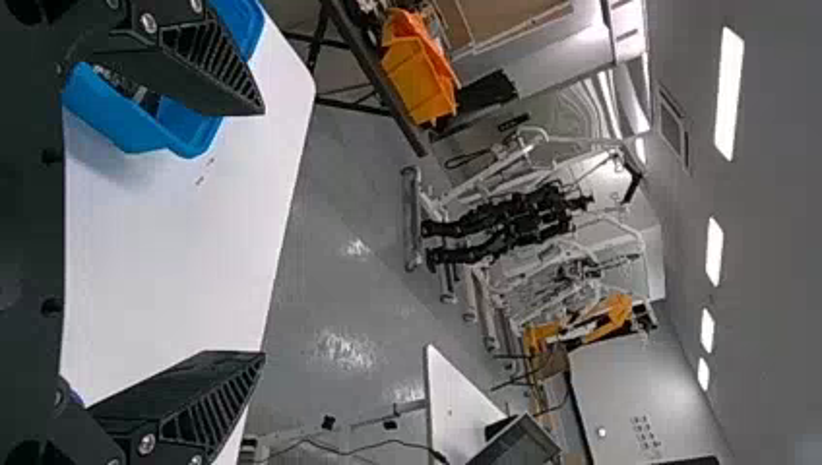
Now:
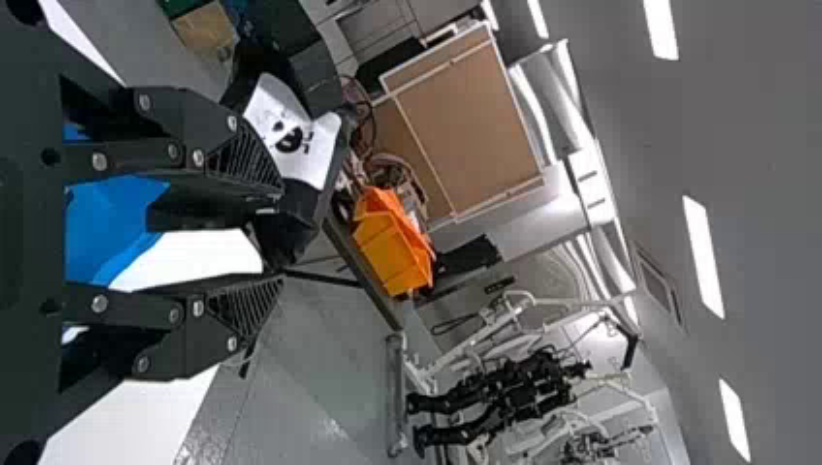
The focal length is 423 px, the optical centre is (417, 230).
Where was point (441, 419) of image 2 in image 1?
[451, 242]
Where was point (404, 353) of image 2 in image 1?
[418, 185]
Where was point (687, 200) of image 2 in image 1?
[726, 33]
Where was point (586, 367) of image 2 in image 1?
[589, 200]
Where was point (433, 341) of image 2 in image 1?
[446, 175]
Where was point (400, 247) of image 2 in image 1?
[426, 74]
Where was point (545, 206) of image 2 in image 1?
[570, 37]
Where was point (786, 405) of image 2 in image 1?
[763, 239]
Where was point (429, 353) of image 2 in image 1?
[442, 185]
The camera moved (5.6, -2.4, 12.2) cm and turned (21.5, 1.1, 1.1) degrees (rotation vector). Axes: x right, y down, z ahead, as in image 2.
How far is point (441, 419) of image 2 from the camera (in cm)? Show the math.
Match in image 1: (451, 242)
Lens distortion: small
Corrected for the turn = (451, 242) rotated by (-21.5, -1.1, -1.1) degrees = (447, 410)
Shift in y = 410 - 419 = -9 px, too small to triangulate
Depth by eye ≈ 346.3 cm
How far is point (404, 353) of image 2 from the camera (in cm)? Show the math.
Match in image 1: (418, 185)
Lens distortion: small
Corrected for the turn = (418, 185) rotated by (-21.5, -1.1, -1.1) degrees = (410, 347)
Shift in x = 410 - 404 = 6 px, too small to triangulate
Depth by eye ≈ 335.2 cm
